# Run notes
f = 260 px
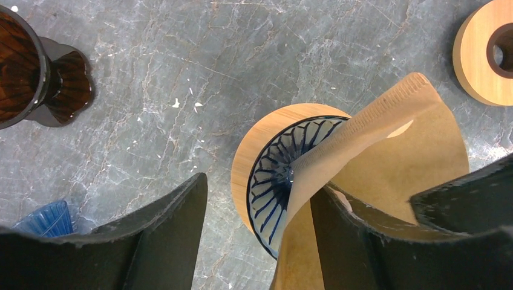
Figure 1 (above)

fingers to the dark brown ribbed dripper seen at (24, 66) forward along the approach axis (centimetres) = 15.7
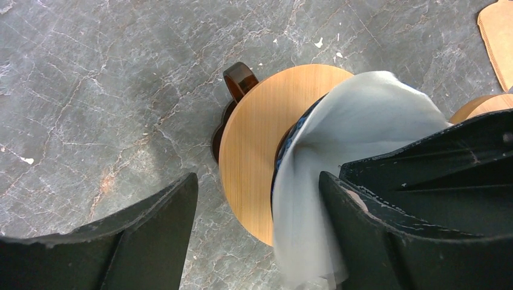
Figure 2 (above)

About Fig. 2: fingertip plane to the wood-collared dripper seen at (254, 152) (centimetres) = 1.5
